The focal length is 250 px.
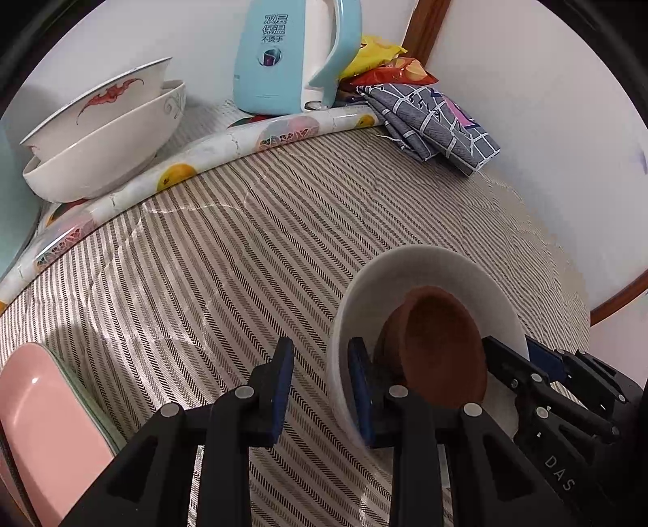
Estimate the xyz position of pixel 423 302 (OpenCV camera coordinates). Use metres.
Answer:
(0.051, 0.010, 0.116)

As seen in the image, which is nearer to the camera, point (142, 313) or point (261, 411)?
point (261, 411)

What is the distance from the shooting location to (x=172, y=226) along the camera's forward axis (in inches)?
6.68

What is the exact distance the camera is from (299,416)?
127mm

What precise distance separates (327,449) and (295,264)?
12.3 centimetres

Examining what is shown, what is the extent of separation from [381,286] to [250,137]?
0.621ft

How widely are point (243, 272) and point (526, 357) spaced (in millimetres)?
187

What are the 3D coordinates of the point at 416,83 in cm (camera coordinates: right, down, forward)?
(16.2, -33.5, 29.8)

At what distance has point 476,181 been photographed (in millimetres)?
311

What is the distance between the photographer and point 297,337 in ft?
0.489

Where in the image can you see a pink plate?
(45,430)

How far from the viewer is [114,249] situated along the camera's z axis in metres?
0.149

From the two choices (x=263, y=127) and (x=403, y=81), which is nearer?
(x=263, y=127)

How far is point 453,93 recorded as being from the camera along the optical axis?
42.7 cm

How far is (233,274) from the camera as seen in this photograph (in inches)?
6.34

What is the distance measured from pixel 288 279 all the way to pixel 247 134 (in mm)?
153

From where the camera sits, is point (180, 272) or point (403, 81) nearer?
point (180, 272)

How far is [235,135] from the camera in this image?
0.648ft
